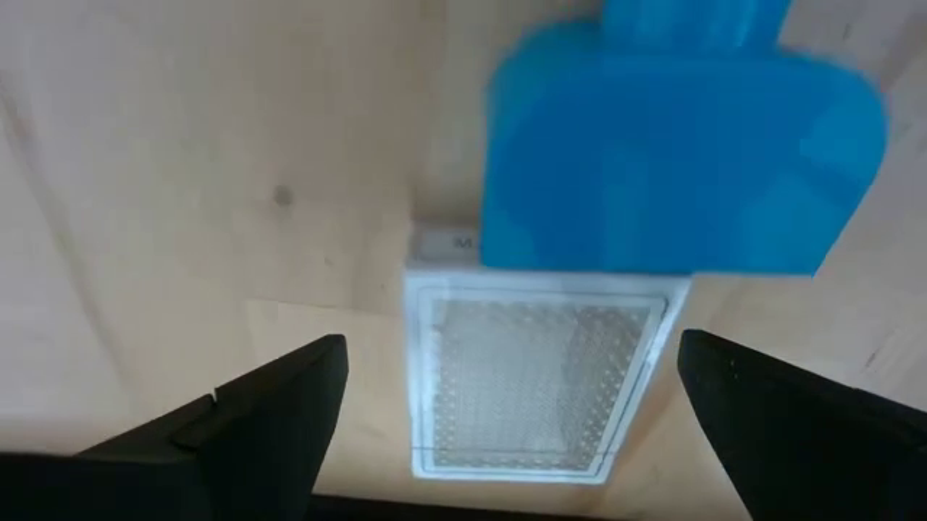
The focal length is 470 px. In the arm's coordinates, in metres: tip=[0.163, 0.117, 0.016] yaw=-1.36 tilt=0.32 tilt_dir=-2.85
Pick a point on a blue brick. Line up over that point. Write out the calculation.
Blue brick: pixel (681, 145)
Where the gripper would land: (502, 282)
Offset right in the picture ≈ 0.022 m
Offset up in the picture ≈ 0.055 m
Picture right, in the arm's axes = (cos(yaw), sin(yaw)) = (cos(-1.36), sin(-1.36)) = (0.209, -0.978)
Picture up, in the arm's axes = (-sin(yaw), cos(yaw)) = (0.978, 0.209)
Move = offset right × picture right + offset up × picture up = 0.022 × (0.209, -0.978) + 0.055 × (0.978, 0.209) = (0.058, -0.010) m
Goal = tip + move = (0.163, 0.117) + (0.058, -0.010) = (0.221, 0.107) m
Distance to move = √(0.058² + (-0.010)²) = 0.059 m
Lined up before moving (within 0.02 m)? 0.059 ≥ 0.02, so no
